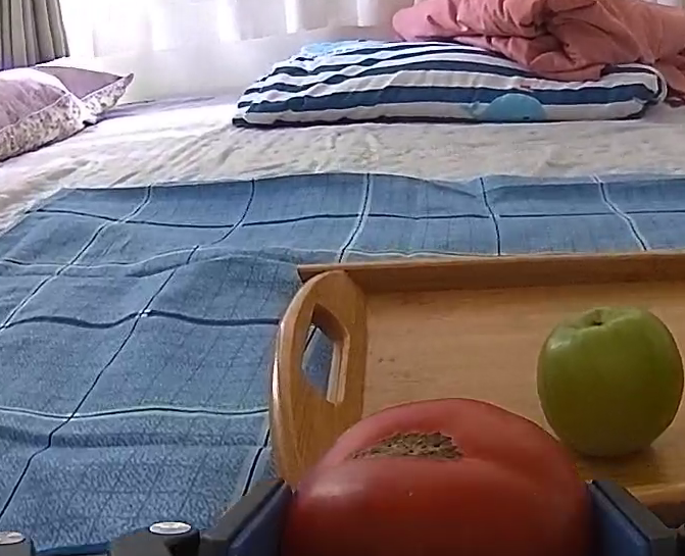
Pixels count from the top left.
Checking: how far is the spot at <404, 17> from my camera right now? Answer in centimeters. Just the number.
150.2
Of the spot at <507, 351> and the spot at <418, 27>, which is a longer way from the camera?
spot at <418, 27>
The spot at <446, 537> and the spot at <435, 330>: which is further from the camera?
spot at <435, 330>
In this image, which is closer: the spot at <314, 343> or the spot at <33, 261>?
spot at <314, 343>
